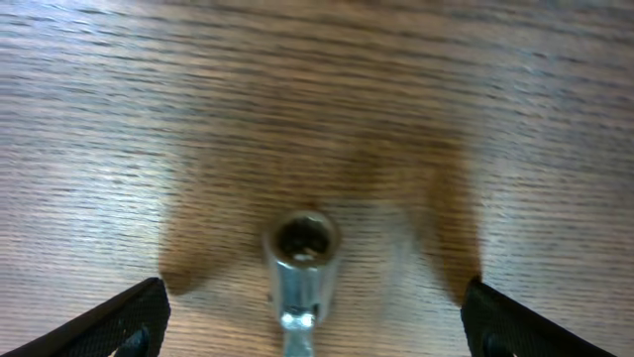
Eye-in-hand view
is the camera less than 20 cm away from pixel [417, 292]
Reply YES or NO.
YES
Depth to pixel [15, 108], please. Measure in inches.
3
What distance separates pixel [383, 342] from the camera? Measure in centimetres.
11
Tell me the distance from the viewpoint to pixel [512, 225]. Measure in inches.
3
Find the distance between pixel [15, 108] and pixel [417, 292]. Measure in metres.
0.11
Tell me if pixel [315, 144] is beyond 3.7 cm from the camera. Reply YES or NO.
YES
